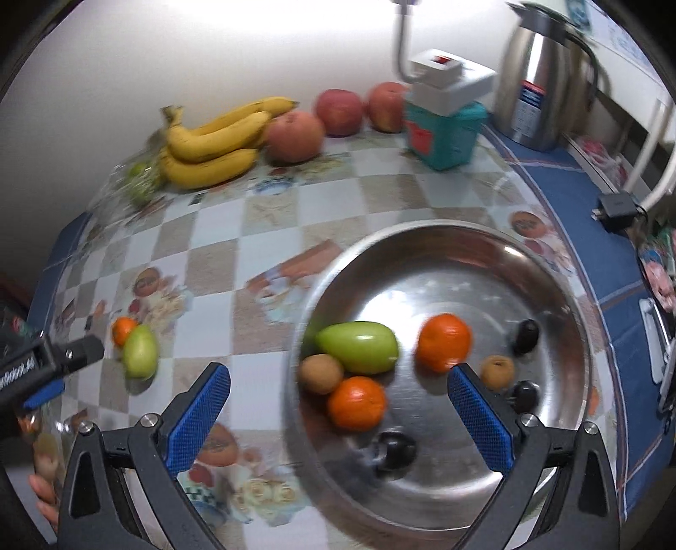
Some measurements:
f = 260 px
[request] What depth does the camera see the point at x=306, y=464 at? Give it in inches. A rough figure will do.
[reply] 6 in
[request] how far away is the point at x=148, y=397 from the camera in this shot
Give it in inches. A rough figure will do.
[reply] 8 in
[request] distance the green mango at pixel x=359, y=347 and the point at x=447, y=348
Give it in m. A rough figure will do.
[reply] 0.06 m
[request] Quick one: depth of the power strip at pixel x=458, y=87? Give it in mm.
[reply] 169 mm
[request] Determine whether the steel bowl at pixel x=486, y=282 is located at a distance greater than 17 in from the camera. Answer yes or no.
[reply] No
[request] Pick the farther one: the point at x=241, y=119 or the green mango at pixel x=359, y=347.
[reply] The point at x=241, y=119
